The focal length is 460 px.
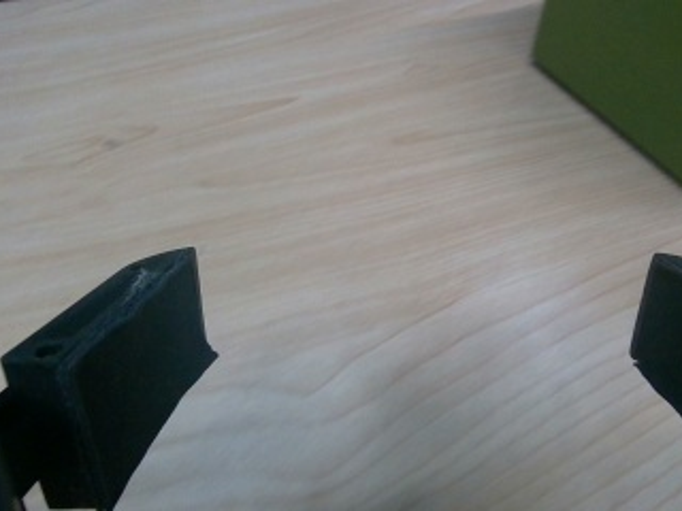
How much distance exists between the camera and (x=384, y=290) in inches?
6.60

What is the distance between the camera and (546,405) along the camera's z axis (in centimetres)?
13.7

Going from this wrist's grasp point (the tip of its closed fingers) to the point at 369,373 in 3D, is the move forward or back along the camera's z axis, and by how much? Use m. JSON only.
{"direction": "forward", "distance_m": 0.036}

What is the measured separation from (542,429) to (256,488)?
8.4 centimetres

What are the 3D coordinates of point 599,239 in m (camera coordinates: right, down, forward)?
(0.102, -0.006, 0.175)

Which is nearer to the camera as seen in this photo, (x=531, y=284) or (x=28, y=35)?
(x=531, y=284)

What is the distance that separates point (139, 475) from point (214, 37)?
260 mm

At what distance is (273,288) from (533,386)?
9.5cm

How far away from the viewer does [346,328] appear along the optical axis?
0.523 ft

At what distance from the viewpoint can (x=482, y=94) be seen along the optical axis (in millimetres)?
242

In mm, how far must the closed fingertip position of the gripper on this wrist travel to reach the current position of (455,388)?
49

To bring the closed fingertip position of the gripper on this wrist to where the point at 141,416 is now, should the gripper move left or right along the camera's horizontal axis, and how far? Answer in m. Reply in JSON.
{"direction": "left", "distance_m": 0.049}

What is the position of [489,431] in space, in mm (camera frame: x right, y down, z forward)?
(44, 52, 133)

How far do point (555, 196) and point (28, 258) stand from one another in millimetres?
216

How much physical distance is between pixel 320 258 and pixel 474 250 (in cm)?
5.9

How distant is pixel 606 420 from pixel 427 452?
5.5 centimetres

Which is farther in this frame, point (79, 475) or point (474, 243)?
point (474, 243)

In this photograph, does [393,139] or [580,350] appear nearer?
[580,350]

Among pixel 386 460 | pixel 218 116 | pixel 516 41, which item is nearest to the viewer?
pixel 386 460

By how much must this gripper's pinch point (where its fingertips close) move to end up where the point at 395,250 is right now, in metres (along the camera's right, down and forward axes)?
(0.003, -0.010, 0.067)

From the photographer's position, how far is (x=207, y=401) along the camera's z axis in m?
0.147

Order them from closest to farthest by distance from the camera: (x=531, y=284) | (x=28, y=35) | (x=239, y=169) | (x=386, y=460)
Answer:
(x=386, y=460) < (x=531, y=284) < (x=239, y=169) < (x=28, y=35)

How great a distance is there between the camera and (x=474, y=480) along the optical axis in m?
0.126

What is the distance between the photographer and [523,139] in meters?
0.217

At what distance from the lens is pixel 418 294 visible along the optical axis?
0.166m

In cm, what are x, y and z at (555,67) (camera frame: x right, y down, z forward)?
(11.5, -10.1, 23.9)

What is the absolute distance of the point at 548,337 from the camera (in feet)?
0.494
